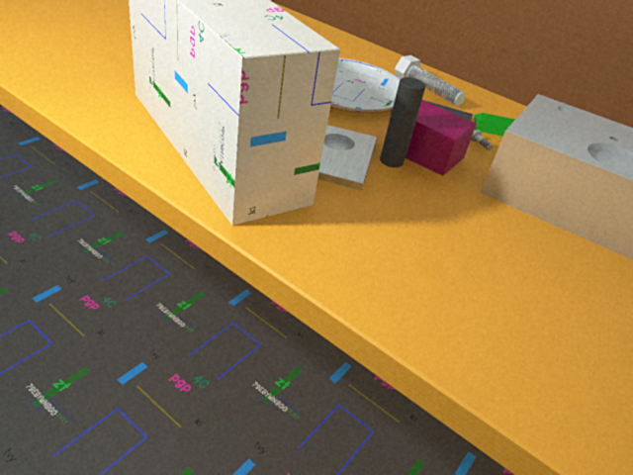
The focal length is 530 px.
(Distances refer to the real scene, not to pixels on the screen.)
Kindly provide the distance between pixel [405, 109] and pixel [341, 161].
8 centimetres.
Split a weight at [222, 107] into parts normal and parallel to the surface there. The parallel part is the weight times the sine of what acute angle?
90°.
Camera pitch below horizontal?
39°.
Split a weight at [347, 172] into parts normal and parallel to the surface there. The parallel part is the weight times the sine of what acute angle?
0°.
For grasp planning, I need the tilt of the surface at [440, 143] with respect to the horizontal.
90°.
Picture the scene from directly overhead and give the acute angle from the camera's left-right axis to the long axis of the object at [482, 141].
66°.
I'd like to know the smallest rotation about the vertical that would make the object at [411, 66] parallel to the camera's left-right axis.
52°.
